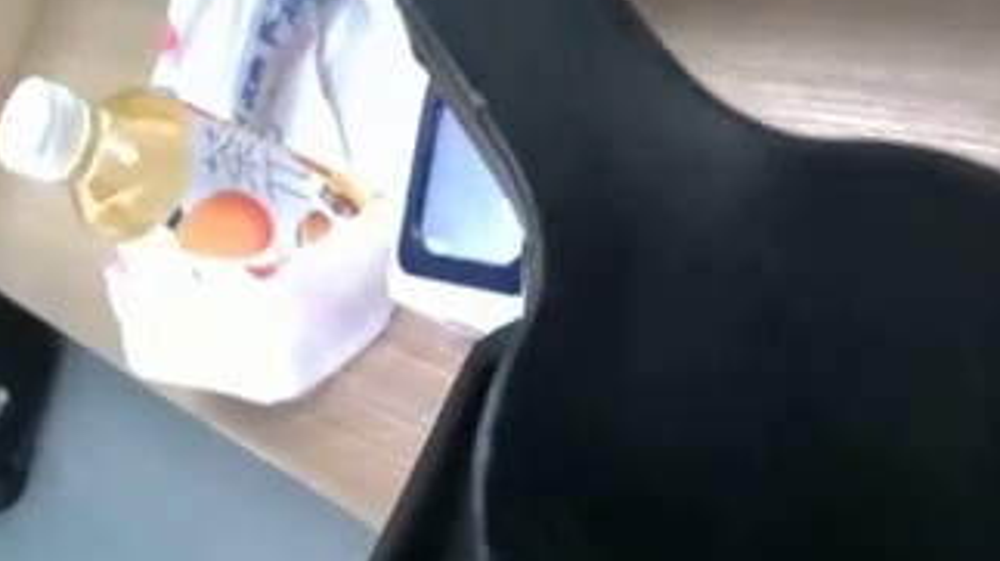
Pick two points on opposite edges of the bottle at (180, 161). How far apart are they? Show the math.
True size ≈ 5.8 cm
Endpoints: (148, 235), (202, 113)
Size in pixels = √((202 − 148)² + (235 − 113)²) = 133 px
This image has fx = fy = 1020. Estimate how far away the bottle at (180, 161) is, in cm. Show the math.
Depth = focal length × true size / size in pixels = 1020 × 5.8 / 133 = 44.5 cm
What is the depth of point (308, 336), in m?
0.49
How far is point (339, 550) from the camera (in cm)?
157.3
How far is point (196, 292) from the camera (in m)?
0.50
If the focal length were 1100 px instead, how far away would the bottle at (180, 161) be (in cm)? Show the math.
Depth = focal length × true size / size in pixels = 1100 × 5.8 / 133 = 48.0 cm
